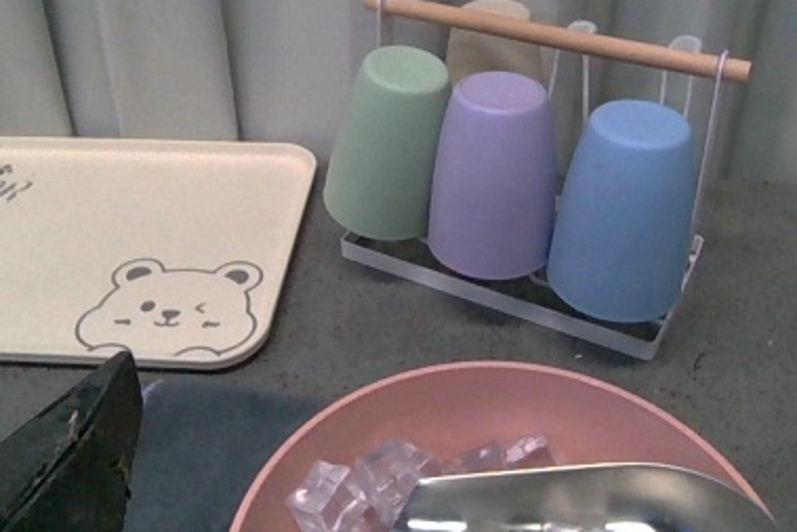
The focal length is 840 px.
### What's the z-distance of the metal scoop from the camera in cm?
~29.6 centimetres

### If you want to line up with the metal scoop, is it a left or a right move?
right

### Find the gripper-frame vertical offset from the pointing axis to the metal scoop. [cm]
18.4 centimetres down

